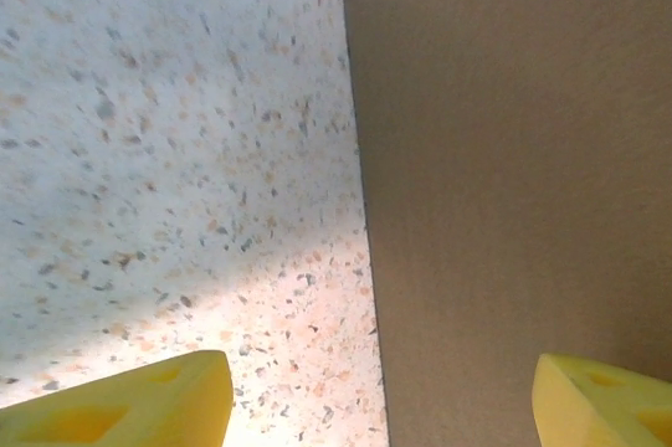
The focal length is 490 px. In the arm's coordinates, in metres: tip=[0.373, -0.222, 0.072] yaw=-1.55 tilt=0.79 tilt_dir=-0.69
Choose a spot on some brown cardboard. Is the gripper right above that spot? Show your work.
Brown cardboard: pixel (562, 60)
Spot straight below the gripper: (274, 330)
Offset right in the picture ≈ 0.026 m
Offset up in the picture ≈ 0.060 m
Picture right, in the arm's axes = (cos(yaw), sin(yaw)) = (cos(-1.55), sin(-1.55)) = (0.021, -1.000)
Picture up, in the arm's axes = (-sin(yaw), cos(yaw)) = (1.000, 0.021)
Move = offset right × picture right + offset up × picture up = 0.026 × (0.021, -1.000) + 0.060 × (1.000, 0.021) = (0.061, -0.025) m
New position = tip + move = (0.373, -0.222) + (0.061, -0.025) = (0.434, -0.247) m
Distance to move = √(0.061² + (-0.025)²) = 0.066 m
Lined up (within 0.02 m)? 0.066 ≥ 0.02, so no
